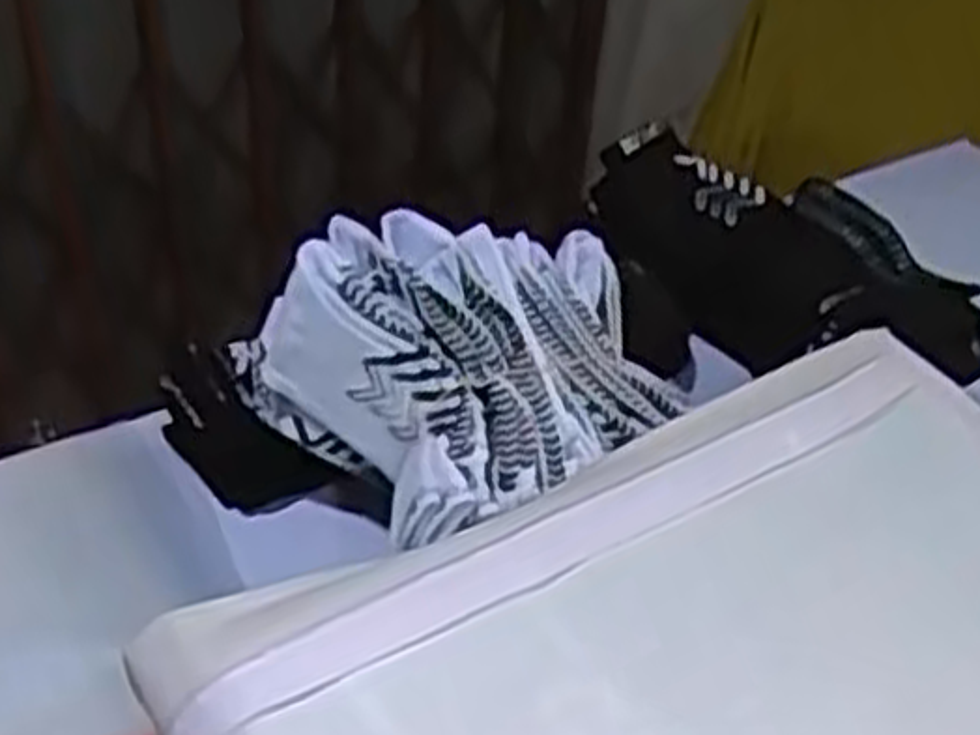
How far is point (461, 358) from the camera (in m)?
0.708
